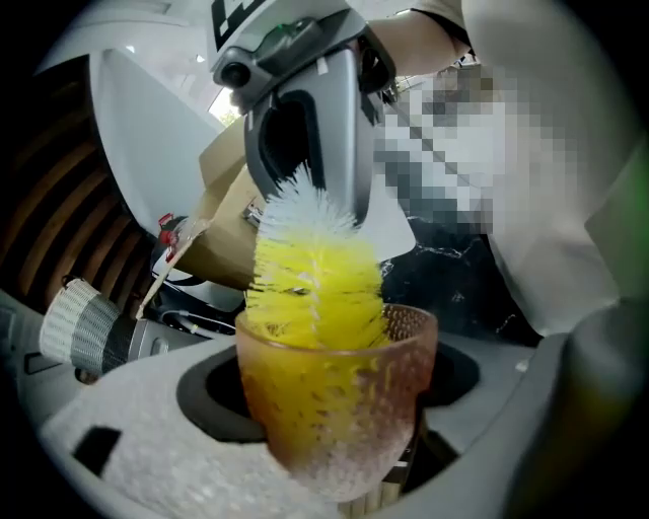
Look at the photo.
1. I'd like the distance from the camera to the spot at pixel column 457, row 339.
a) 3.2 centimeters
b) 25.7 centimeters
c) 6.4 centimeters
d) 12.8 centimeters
c)
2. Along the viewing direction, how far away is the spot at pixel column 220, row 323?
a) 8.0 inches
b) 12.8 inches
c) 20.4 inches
c)
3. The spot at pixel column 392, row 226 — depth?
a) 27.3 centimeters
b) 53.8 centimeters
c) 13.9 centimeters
a)
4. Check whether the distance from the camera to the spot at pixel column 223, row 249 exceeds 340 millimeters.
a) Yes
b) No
a)
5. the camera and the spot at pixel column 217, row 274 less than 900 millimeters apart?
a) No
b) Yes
b)
